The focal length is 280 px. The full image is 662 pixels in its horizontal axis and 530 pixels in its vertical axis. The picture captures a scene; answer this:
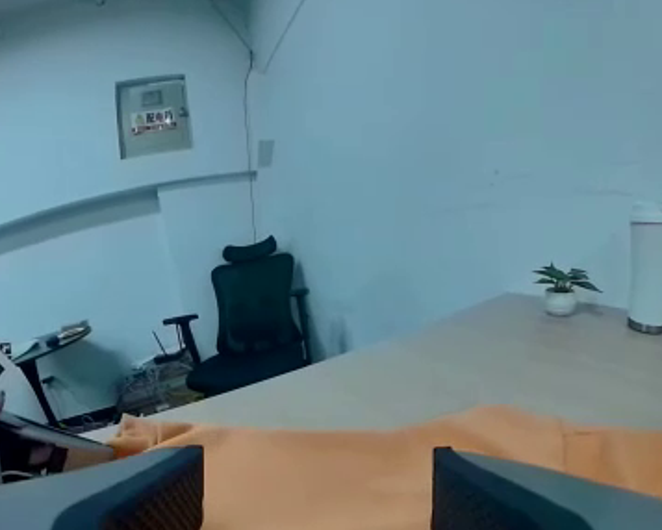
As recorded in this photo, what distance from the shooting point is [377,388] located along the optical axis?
304mm

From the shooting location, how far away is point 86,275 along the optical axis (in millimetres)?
1392

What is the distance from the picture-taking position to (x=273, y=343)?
1.474 meters

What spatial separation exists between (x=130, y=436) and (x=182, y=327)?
109.1cm

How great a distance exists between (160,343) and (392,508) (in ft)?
6.172

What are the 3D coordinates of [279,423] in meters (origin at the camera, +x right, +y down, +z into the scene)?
(-0.052, 0.162, 0.256)

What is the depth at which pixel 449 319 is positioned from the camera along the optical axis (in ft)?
1.652

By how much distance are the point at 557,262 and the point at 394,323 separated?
2.008 ft

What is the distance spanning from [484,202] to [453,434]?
0.621 meters

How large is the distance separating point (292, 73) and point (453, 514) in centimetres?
171.7

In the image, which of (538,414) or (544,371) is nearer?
(538,414)

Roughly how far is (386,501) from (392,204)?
2.965 feet

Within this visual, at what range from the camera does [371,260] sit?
1.095 meters

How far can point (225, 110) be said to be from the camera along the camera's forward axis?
5.655 ft

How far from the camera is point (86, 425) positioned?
4.121ft

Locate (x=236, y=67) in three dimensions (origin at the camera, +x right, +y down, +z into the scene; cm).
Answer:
(-61.7, -138.9, 173.7)

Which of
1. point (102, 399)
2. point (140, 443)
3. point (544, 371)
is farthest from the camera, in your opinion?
point (102, 399)

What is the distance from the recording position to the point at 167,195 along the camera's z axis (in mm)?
1587

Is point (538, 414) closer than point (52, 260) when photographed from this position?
Yes

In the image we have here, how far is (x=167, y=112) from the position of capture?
1560mm

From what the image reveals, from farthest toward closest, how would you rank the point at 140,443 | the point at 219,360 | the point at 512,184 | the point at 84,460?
the point at 219,360 > the point at 512,184 > the point at 140,443 > the point at 84,460

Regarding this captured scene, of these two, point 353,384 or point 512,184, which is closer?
point 353,384

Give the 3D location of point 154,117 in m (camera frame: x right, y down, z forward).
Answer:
(-1.074, -0.971, 1.525)
